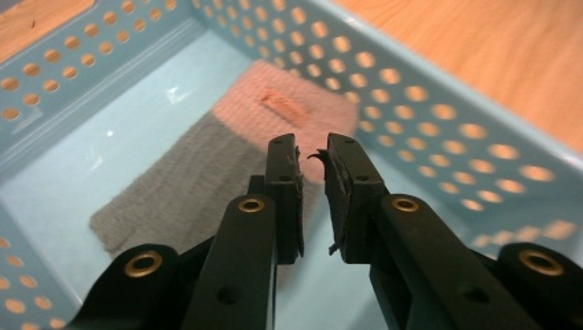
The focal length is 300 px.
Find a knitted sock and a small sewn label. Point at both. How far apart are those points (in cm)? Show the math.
Knitted sock: at (167, 211), depth ≈ 17.9 cm
Small sewn label: at (288, 107), depth ≈ 17.8 cm
Gap in the image plane ≈ 9.6 cm
Depth gap = 17.9 - 17.8 = 0.1 cm
Straight-line distance = √(gap in the image plane² + depth gap²) = √(9.6² + 0.1²) = 9.6 cm
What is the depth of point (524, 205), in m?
0.14
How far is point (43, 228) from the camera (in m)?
0.19
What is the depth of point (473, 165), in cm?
14.7
